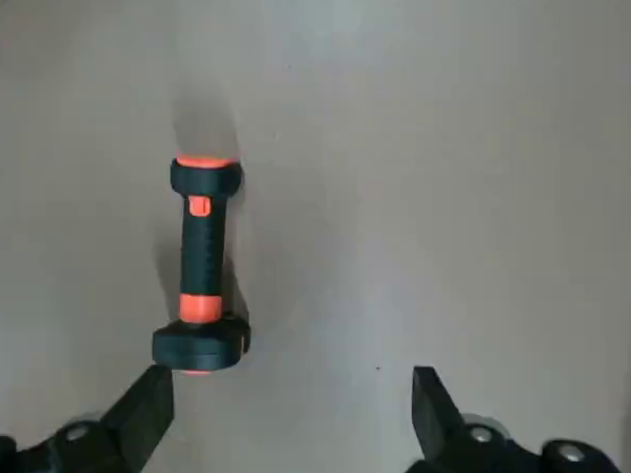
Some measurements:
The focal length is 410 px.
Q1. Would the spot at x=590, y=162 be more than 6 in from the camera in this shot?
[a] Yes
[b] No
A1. [a]

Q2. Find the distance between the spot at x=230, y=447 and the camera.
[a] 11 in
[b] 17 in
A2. [b]

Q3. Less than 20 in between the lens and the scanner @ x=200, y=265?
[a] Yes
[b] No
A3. [a]

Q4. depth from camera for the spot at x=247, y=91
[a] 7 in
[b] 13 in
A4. [b]

